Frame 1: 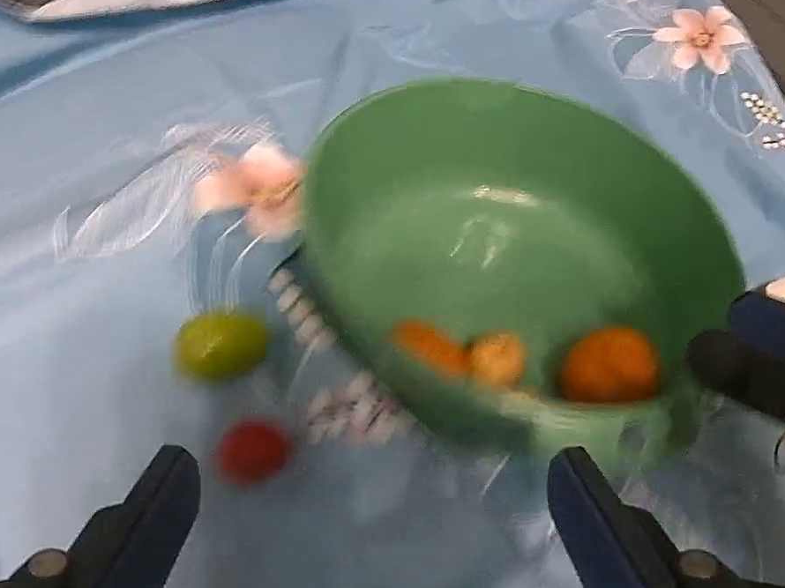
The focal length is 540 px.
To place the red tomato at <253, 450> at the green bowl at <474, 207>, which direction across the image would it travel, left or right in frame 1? Right
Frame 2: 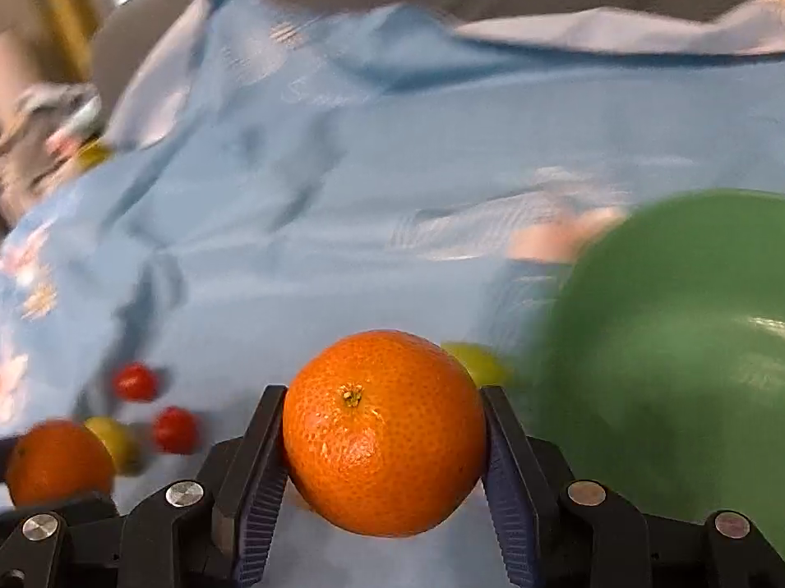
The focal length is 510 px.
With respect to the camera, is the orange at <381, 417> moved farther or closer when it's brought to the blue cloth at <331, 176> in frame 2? Farther
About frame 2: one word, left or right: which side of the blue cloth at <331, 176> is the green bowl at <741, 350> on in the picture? Right
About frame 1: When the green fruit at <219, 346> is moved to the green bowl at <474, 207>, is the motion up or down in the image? Up
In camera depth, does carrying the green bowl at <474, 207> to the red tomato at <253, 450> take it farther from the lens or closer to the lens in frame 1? Closer
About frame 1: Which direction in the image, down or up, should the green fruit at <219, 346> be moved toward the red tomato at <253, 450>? Down
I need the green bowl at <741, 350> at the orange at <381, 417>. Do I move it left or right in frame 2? Left
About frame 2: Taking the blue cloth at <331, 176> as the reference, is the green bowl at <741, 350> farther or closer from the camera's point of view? Closer
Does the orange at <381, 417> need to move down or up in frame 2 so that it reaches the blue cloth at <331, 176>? Up
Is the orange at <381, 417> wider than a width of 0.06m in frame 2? No
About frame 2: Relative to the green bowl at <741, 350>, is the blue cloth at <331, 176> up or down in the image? Up
